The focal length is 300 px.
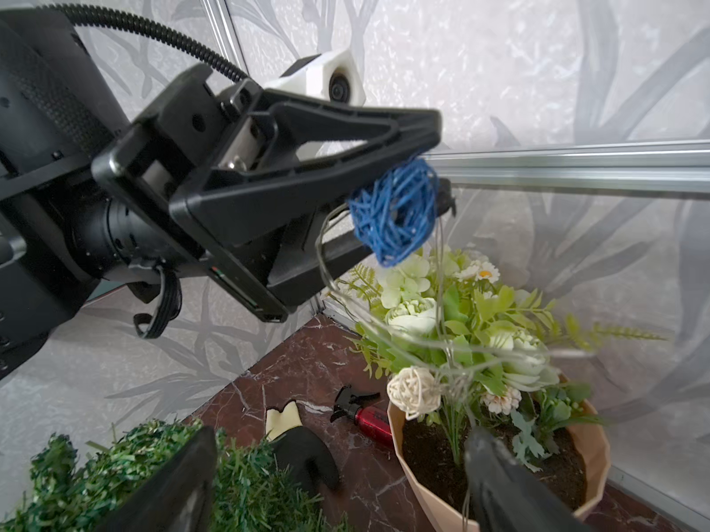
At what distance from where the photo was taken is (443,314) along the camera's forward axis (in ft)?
0.932

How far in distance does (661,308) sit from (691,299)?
2.4 cm

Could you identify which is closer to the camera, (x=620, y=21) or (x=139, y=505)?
(x=139, y=505)

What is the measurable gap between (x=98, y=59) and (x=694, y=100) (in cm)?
76.0

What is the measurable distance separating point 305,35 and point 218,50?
9.74 inches

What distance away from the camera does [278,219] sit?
99 mm

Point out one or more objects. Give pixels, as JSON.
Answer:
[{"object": "string lights", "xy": [395, 214]}]

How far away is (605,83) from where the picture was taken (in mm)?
269

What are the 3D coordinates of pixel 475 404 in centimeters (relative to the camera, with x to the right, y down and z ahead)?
(13.1, 14.2, 33.6)

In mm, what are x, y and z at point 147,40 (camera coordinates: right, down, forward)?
(-375, -380, 520)

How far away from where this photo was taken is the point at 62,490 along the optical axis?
0.455 feet

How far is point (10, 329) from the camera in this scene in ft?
0.436

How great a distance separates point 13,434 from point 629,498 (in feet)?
3.156

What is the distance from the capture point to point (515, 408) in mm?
320

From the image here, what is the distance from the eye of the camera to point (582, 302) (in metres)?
0.367

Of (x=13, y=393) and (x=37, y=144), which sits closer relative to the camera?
(x=37, y=144)

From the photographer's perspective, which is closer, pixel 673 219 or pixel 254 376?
pixel 673 219

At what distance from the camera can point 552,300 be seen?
0.392m
